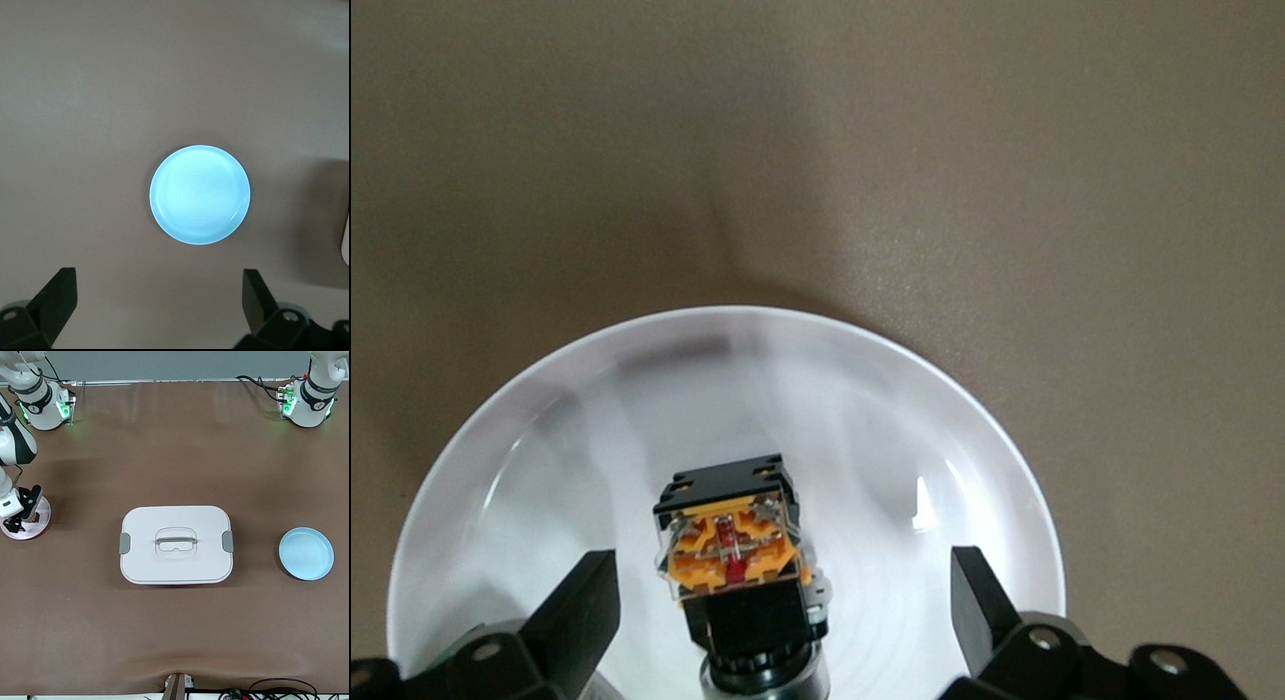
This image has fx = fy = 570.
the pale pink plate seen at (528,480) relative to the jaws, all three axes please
Left by 7.3 centimetres / up by 2.3 centimetres / back by 0.1 centimetres

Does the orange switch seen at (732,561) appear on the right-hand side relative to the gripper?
No

